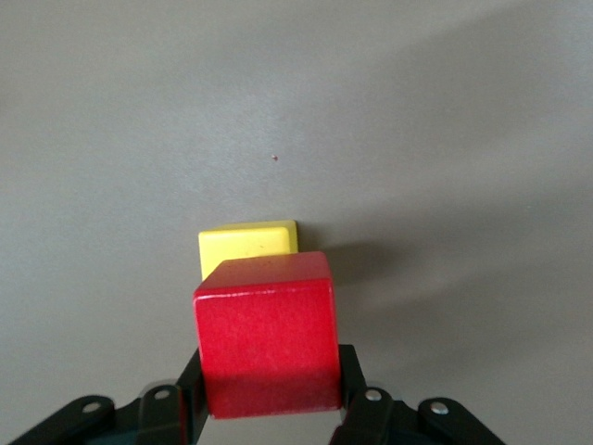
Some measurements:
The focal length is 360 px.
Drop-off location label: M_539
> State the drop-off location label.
The drop-off location label is M_539.
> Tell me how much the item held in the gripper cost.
Can't tell from the photo.
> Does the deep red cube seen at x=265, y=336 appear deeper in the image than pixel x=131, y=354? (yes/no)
no
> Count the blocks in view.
Two blocks.
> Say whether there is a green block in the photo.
No, there is no green block in view.
